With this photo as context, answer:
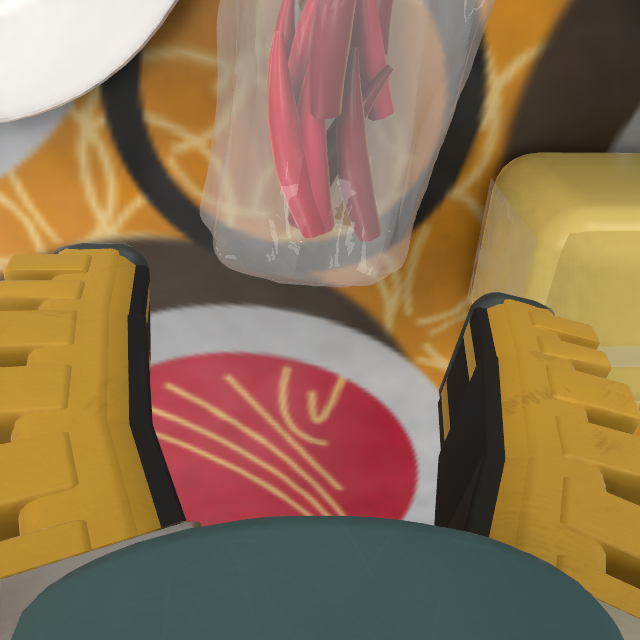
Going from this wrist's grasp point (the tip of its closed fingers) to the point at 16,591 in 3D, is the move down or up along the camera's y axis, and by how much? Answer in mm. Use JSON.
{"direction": "down", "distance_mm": 18}

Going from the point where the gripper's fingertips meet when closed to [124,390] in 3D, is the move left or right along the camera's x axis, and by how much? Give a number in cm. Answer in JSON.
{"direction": "left", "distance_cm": 2.5}

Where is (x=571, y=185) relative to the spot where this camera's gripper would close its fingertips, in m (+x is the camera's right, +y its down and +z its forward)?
(0.072, -0.044, 0.035)

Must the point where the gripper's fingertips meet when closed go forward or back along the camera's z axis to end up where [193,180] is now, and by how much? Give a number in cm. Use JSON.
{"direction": "forward", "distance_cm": 7.1}

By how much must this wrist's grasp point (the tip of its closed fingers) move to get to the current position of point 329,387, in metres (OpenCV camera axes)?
(0.007, 0.022, 0.127)

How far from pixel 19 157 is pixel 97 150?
0.085 ft

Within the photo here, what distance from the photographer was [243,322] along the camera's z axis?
0.224 metres

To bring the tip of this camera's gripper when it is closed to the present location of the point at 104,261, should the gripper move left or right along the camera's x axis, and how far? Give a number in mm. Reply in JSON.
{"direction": "left", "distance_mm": 37}

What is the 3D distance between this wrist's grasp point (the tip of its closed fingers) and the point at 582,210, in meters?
0.082

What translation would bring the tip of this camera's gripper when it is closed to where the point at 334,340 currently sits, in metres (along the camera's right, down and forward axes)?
(0.009, 0.001, 0.112)

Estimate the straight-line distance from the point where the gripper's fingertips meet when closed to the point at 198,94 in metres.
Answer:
0.101

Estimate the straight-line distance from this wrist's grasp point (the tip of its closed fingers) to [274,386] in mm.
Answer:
129

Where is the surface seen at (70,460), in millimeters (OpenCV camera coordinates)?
(-30, 17, 66)

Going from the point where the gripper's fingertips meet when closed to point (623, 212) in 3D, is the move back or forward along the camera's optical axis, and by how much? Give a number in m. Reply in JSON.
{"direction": "forward", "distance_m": 0.023}

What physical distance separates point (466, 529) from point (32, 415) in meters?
0.057

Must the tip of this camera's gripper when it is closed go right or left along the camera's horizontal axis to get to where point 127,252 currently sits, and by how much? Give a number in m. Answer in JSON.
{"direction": "left", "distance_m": 0.035}

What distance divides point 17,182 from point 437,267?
151 millimetres

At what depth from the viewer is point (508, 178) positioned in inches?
6.83

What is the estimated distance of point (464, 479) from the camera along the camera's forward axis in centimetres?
9.0

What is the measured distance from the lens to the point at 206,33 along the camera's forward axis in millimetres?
163
